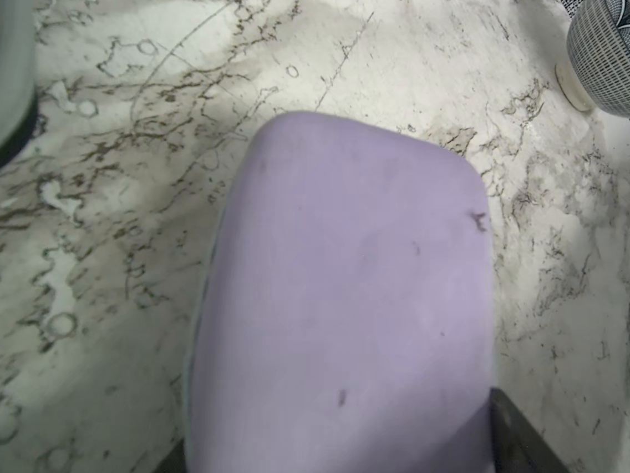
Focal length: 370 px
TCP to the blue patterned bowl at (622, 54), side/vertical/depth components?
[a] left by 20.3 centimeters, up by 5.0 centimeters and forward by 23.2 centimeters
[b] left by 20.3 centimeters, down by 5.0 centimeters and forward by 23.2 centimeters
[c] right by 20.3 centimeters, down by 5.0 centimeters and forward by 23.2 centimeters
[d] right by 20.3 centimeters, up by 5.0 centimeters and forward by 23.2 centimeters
d

